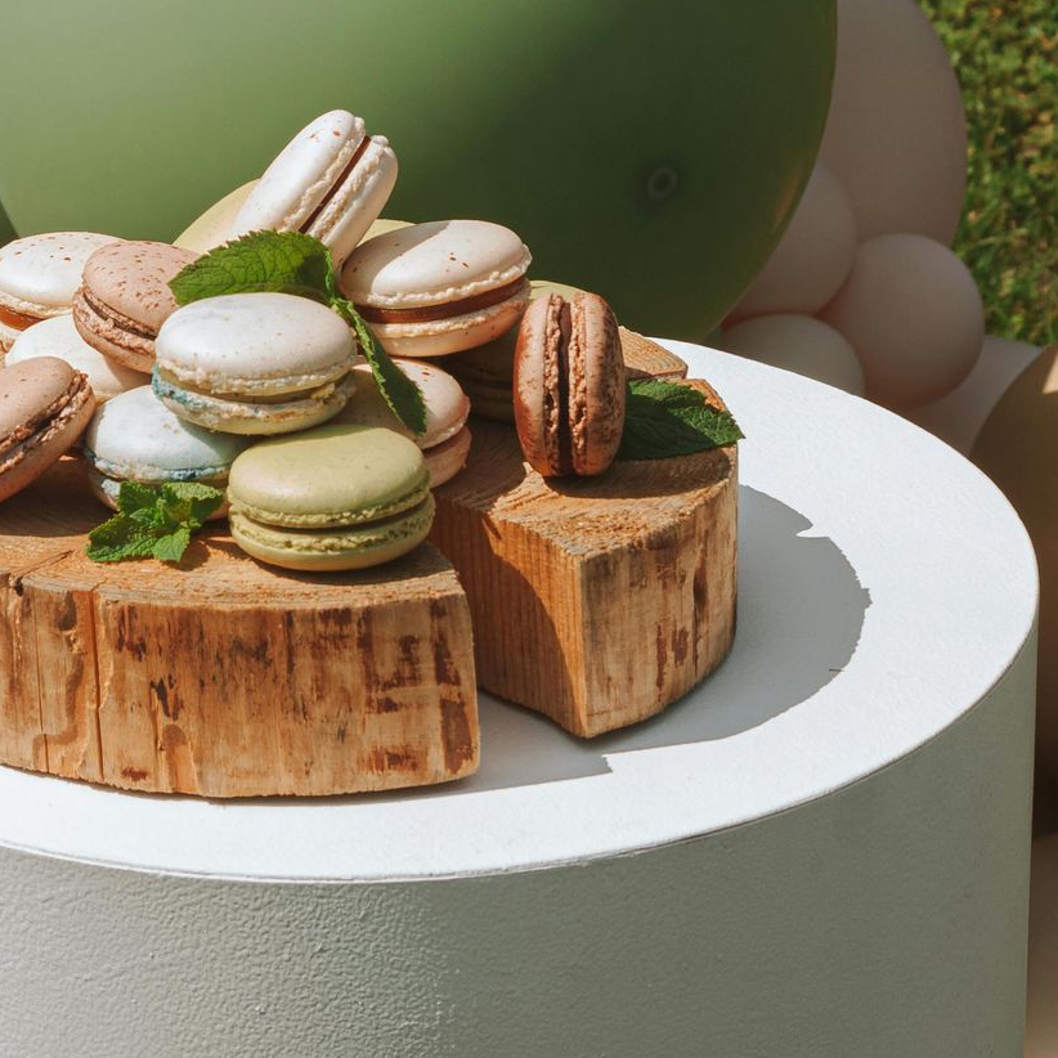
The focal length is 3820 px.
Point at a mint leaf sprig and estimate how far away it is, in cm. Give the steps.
Location: (299, 281)
Edges: (215, 246), (425, 399)
Span in pixels = sqrt((425 - 215)**2 + (399 - 246)**2) = 260 px
True span ~ 6.0 cm
Depth = focal length * true span / span in pixels = 3820 * 6.0 / 260 = 88.2 cm
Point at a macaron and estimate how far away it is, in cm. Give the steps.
Location: (254, 362)
Edges: (153, 362), (355, 362)
Span in pixels = 355 - 153 = 202 px
True span ~ 4.5 cm
Depth = focal length * true span / span in pixels = 3820 * 4.5 / 202 = 85.1 cm
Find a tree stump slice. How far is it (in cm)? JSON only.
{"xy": [158, 651], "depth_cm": 83.0}
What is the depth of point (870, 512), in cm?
95.4
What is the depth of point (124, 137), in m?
1.073
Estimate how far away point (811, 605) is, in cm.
91.3
